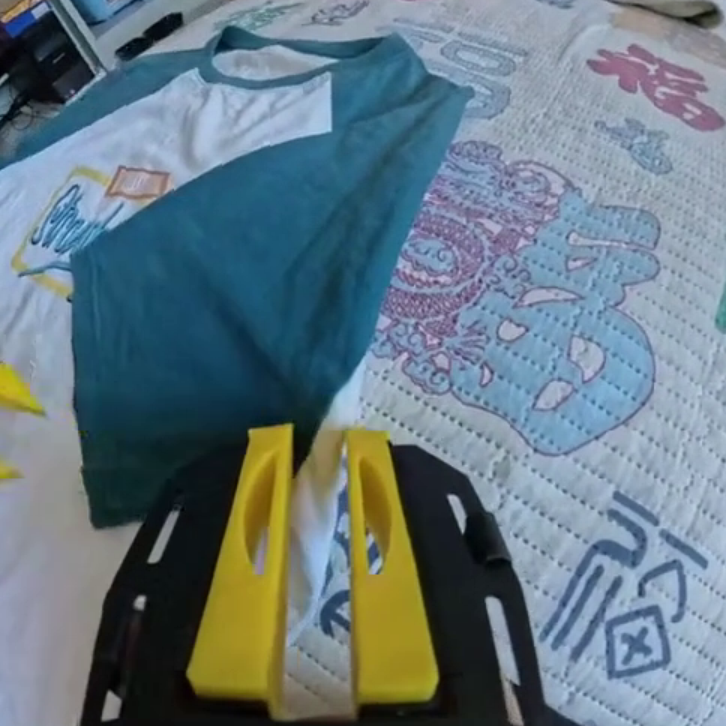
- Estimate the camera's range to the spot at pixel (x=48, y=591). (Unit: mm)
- 154mm
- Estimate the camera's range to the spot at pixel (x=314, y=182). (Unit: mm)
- 220mm
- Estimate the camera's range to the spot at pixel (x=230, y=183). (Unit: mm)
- 228mm
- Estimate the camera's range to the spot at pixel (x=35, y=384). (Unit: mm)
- 205mm
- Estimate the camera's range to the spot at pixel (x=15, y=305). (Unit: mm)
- 237mm
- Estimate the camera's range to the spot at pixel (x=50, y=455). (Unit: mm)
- 185mm
